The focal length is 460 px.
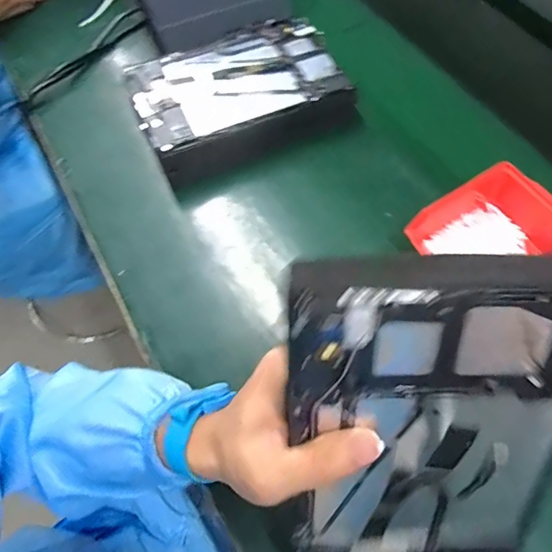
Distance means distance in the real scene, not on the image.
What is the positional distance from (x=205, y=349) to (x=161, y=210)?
0.577 ft

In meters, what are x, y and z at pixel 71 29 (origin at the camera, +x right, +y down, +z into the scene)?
(-0.291, -0.361, 0.692)

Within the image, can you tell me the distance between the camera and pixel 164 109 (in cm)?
53.6

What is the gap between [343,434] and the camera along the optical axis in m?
0.236

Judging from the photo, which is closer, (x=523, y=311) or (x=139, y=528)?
(x=523, y=311)

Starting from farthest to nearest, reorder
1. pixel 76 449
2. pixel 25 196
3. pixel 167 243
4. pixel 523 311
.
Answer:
pixel 25 196 > pixel 167 243 > pixel 76 449 > pixel 523 311

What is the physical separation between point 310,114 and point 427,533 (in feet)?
1.423

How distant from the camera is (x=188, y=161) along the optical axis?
1.732 feet

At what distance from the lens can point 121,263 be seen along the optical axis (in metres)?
0.518

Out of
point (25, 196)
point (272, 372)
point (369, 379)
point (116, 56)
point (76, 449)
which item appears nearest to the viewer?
point (369, 379)

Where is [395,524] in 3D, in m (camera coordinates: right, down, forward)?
(0.076, 0.153, 0.295)

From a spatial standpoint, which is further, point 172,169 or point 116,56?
point 116,56

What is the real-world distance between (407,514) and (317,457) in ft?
0.332

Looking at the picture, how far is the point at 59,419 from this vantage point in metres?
0.334

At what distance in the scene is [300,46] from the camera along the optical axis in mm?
570

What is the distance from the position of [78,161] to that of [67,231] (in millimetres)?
269

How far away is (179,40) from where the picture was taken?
0.628m

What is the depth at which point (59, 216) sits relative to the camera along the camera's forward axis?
31.53 inches

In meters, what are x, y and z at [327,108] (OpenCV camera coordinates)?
(0.064, -0.203, 0.538)

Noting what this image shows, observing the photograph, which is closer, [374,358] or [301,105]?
[374,358]

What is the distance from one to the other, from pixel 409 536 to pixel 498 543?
57mm

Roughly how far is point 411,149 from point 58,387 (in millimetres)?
441

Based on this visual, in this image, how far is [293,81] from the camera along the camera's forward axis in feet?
1.798
